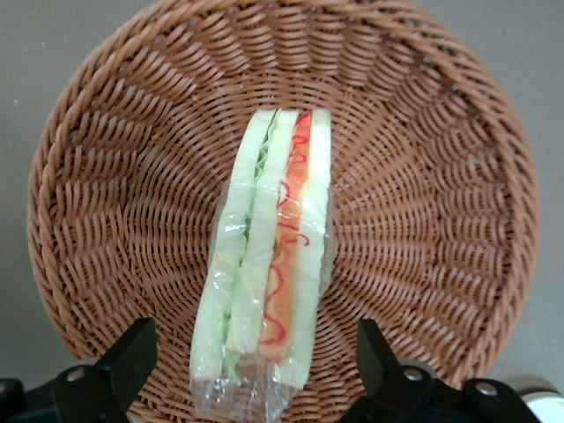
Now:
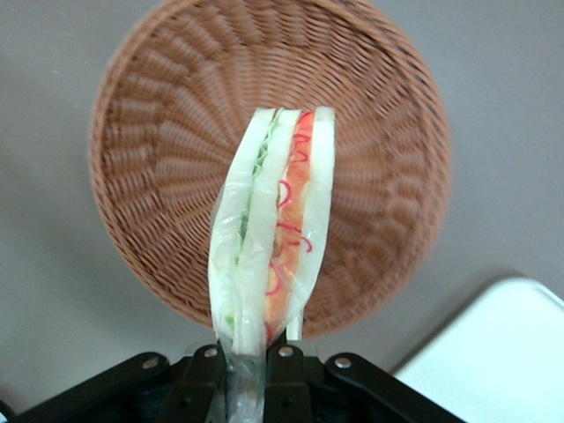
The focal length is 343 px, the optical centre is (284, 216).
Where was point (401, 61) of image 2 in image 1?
[502, 136]
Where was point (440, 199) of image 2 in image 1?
[513, 312]
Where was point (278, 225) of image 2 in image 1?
moved
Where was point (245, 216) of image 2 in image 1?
moved
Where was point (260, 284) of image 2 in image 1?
moved
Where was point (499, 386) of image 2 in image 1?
out of view
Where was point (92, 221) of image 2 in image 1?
[17, 264]
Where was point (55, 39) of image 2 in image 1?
out of view
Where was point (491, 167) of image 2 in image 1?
[542, 263]
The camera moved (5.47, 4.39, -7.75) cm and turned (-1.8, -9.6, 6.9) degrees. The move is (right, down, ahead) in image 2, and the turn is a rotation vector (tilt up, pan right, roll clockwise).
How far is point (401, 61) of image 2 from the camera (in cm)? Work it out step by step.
In image 1: (502, 136)
Lens distortion: small
Without the rotation = (502, 136) rotated by (1.8, 9.6, -6.9) degrees = (582, 80)
Shift in x = 582 - 401 = 181 px
Pixels from centre = 582 - 284 = 298 px
Depth = (focal length · move right - pixels from centre · move ahead) / shift = (343 · 5.47 - 298 · (-7.75)) / 181 = (1876.21 - (-2309.5)) / 181 = 4185.71 / 181 = 23.1 cm
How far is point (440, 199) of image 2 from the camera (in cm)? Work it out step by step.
In image 1: (513, 312)
Lens distortion: small
Without the rotation = (513, 312) rotated by (1.8, 9.6, -6.9) degrees = (616, 278)
Shift in x = 616 - 440 = 176 px
Pixels from centre = 616 - 284 = 332 px
Depth = (focal length · move right - pixels from centre · move ahead) / shift = (343 · 5.47 - 332 · (-7.75)) / 176 = (1876.21 - (-2573)) / 176 = 4449.21 / 176 = 25.3 cm
